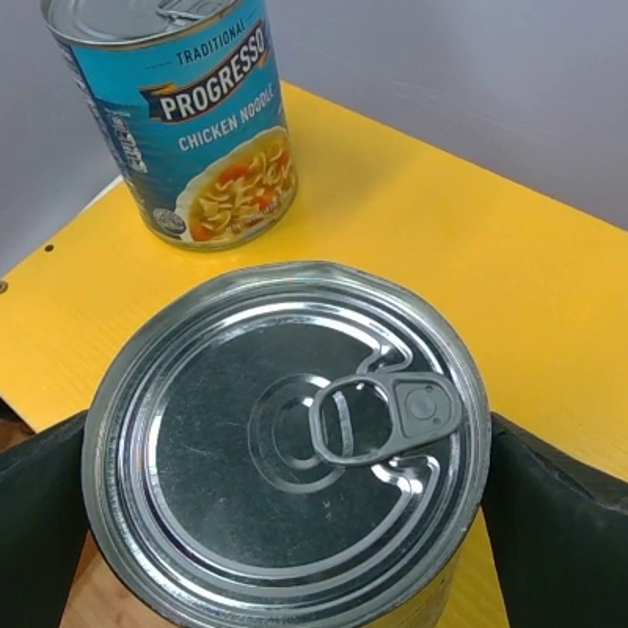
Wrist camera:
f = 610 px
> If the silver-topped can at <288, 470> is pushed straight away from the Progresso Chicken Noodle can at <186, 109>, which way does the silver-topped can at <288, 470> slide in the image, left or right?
right
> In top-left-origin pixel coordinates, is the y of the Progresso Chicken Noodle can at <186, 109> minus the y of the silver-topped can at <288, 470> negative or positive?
negative
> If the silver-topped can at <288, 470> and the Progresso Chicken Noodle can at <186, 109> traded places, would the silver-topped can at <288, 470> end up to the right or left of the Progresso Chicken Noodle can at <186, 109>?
left
